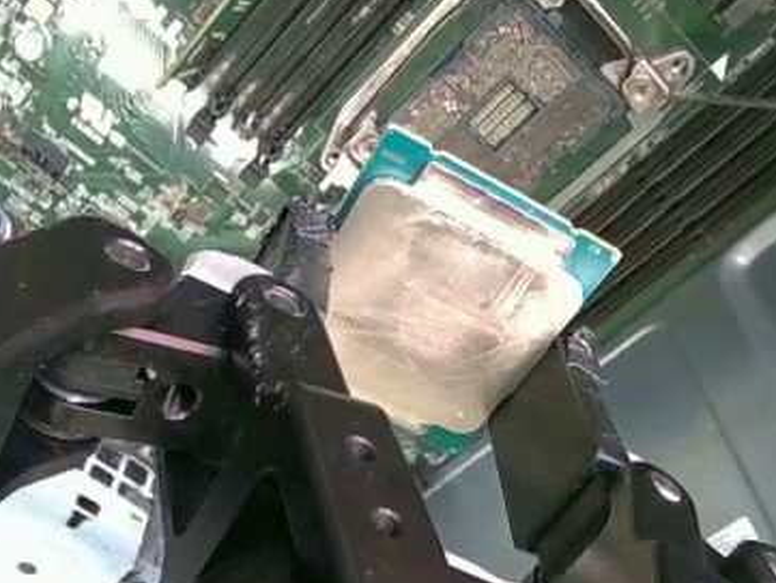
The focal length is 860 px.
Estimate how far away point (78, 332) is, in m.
0.091
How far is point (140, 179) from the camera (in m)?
0.280
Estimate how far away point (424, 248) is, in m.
0.137
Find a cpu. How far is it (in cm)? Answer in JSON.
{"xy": [452, 304], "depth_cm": 14.3}
